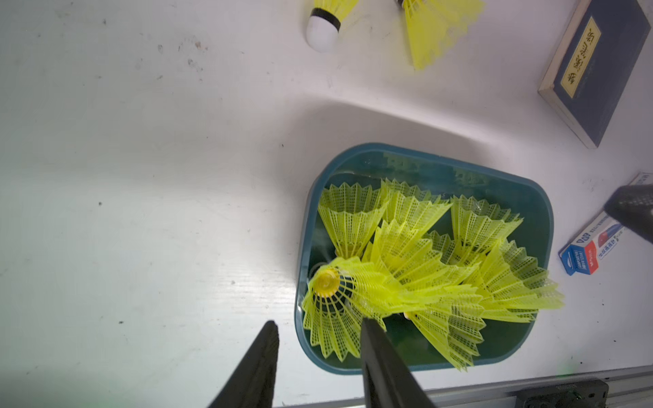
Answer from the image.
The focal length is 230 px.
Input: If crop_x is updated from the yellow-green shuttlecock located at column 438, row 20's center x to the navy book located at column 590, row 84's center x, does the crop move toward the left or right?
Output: right
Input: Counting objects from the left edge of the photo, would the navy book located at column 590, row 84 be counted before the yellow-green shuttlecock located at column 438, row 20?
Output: no
